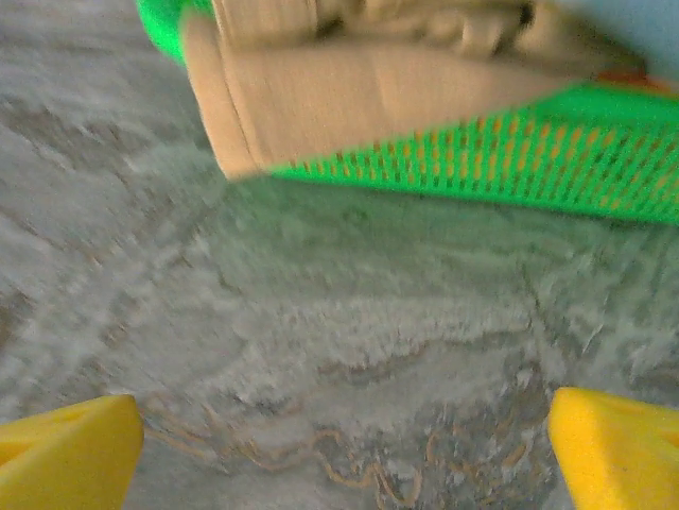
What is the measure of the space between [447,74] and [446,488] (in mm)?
154

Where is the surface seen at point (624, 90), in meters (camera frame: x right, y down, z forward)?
(0.103, -0.060, 0.150)

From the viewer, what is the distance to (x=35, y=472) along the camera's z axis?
0.06 m

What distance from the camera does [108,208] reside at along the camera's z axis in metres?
0.23

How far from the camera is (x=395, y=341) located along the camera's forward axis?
0.20 metres

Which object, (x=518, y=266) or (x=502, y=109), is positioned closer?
(x=502, y=109)

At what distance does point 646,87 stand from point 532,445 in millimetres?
146

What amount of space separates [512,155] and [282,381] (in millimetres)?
153

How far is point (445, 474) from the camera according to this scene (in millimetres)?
163

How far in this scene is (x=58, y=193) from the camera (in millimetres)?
232

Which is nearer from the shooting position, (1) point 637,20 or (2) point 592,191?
(1) point 637,20

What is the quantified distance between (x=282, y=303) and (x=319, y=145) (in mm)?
91

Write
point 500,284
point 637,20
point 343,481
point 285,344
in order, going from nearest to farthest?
point 637,20 < point 343,481 < point 285,344 < point 500,284

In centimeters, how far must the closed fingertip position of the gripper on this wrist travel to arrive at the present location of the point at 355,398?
8.9

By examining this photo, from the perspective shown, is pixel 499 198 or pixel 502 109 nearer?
pixel 502 109

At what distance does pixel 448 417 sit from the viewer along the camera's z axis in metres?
0.18

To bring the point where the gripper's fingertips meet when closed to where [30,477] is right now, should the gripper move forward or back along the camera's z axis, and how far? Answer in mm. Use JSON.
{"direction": "back", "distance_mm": 30}

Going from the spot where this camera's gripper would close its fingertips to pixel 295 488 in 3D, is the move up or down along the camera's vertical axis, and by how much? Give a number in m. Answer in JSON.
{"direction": "down", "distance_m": 0.053}

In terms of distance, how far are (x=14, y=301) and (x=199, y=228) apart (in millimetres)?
91

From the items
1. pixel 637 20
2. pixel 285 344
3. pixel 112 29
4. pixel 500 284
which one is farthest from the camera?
pixel 112 29

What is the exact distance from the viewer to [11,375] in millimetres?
173

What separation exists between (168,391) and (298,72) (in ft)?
0.45

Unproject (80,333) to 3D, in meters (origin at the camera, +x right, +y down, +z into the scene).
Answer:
(-0.118, 0.035, 0.186)

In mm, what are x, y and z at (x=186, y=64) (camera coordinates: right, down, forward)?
(-53, -66, 142)

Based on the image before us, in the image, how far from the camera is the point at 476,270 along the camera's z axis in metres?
0.22

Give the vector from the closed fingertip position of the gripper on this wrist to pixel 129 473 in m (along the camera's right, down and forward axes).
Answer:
(-0.048, 0.013, -0.003)

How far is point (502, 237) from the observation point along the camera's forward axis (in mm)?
237
